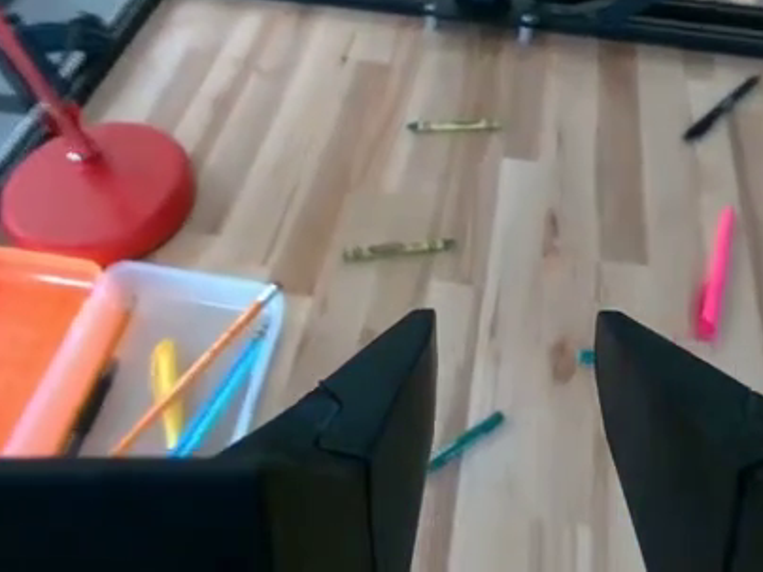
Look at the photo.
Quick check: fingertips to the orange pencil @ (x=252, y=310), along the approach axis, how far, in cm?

30.4 centimetres

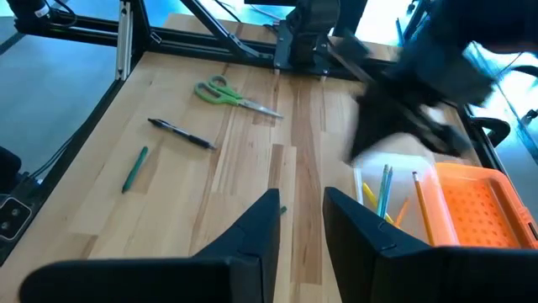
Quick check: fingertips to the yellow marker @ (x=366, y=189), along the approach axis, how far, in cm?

30.7 centimetres

